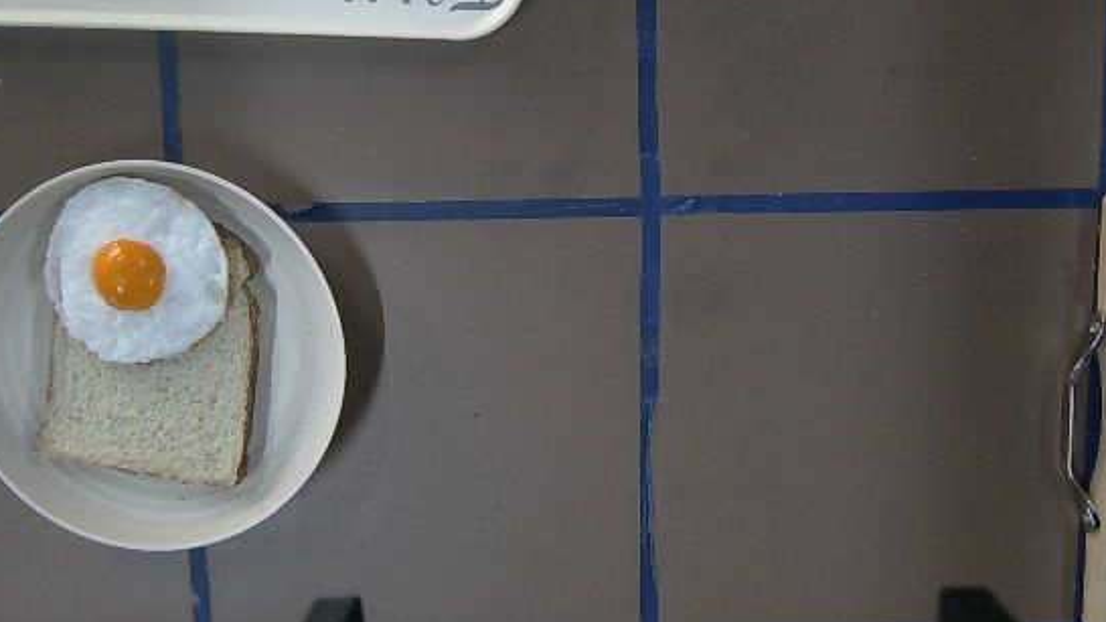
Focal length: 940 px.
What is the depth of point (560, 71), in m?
0.478
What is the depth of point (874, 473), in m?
0.504
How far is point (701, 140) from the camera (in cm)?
48.2
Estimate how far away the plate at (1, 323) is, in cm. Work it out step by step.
Physical size: about 19.9 cm
Edge pixels: (147, 161), (147, 550)
Size in pixels = 550 - 161 = 389 px
Distance from the camera = focal length * physical size / size in pixels = 940 * 19.9 / 389 = 48.1 cm
